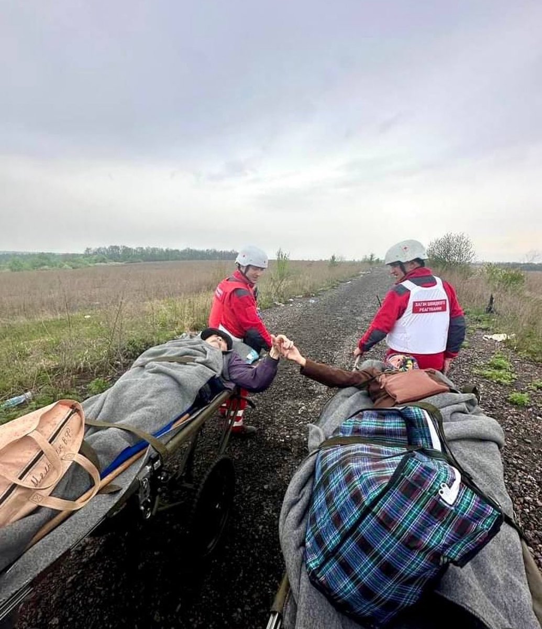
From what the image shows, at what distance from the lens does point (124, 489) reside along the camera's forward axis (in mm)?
1440

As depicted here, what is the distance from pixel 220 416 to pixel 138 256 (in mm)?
68281

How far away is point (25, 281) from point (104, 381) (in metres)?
23.8

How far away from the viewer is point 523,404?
4.33 m

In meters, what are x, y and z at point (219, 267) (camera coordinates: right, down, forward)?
(-2.65, -2.45, 15.10)

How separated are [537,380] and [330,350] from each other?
3679 mm

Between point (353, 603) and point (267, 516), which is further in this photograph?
point (267, 516)

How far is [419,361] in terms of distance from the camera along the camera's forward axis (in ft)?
10.5

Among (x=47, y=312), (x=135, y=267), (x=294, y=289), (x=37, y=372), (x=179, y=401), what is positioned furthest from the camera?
(x=135, y=267)

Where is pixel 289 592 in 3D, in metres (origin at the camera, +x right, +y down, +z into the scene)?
(0.08, 1.22, 1.29)

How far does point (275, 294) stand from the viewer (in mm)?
13453

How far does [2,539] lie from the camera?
105 centimetres

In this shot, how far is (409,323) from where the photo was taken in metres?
3.14

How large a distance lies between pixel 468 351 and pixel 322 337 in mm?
3390

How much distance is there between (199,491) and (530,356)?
7.60m

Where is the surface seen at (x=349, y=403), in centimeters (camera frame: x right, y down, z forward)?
(60, 68, 223)

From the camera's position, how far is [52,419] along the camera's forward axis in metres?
1.44

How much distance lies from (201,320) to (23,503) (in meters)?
7.28

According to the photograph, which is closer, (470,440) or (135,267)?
(470,440)

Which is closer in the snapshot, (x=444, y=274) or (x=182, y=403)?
(x=182, y=403)

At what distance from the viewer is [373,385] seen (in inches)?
94.9

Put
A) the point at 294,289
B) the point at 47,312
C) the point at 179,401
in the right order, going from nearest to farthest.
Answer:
the point at 179,401 → the point at 47,312 → the point at 294,289

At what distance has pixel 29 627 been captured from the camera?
67.5 inches
